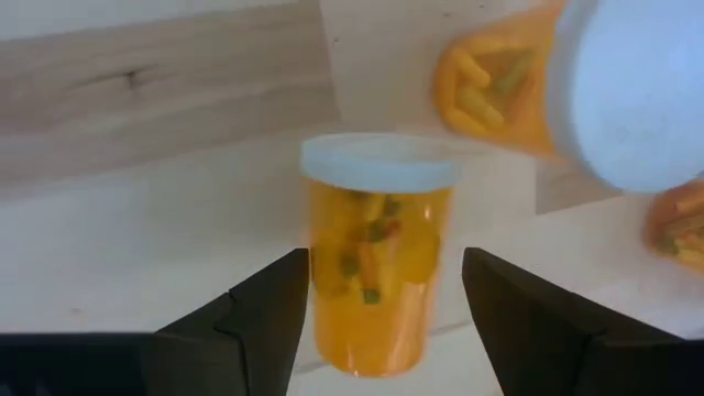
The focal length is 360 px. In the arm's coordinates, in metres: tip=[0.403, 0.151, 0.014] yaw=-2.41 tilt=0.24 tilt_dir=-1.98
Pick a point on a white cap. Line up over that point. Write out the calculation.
White cap: at (627, 65)
Spot straight below the gripper: (388, 260)
Gap right in the image ≈ 0.028 m
Gap up in the image ≈ 0.053 m
Image right, in the arm's axes = (cos(yaw), sin(yaw)) = (cos(-2.41), sin(-2.41)) = (-0.744, -0.668)
Image up, in the arm's axes = (-sin(yaw), cos(yaw)) = (0.668, -0.744)
Move = gap right · image right + gap up · image up = 0.028 · (-0.744, -0.668) + 0.053 · (0.668, -0.744) = (0.015, -0.058) m
New position = tip + move = (0.403, 0.151) + (0.015, -0.058) = (0.418, 0.093) m
Length of the move = √(0.015² + (-0.058)²) = 0.060 m
Lined up before the move (within 0.02 m)? 0.060 ≥ 0.02, so no
